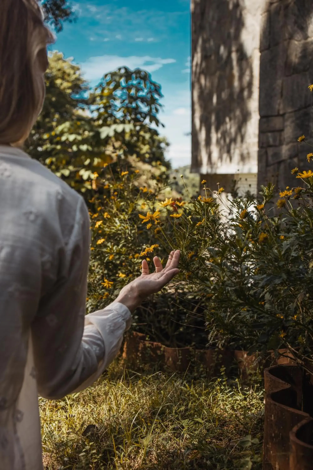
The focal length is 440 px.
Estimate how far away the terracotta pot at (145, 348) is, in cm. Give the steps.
Endpoints: (123, 348), (163, 348)
Physical span ≈ 28.5 cm
Apparent span = 163 - 123 = 40 px
Depth = focal length * physical span / apparent span = 440 * 28.5 / 40 = 313.5 cm
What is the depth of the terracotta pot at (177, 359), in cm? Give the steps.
Endpoints: (164, 359), (190, 359)
Physical span ≈ 16.8 cm
Apparent span = 190 - 164 = 26 px
Depth = focal length * physical span / apparent span = 440 * 16.8 / 26 = 284.3 cm
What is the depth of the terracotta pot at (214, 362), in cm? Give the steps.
Endpoints: (195, 358), (234, 358)
Physical span ≈ 25.0 cm
Apparent span = 234 - 195 = 39 px
Depth = focal length * physical span / apparent span = 440 * 25.0 / 39 = 282.1 cm
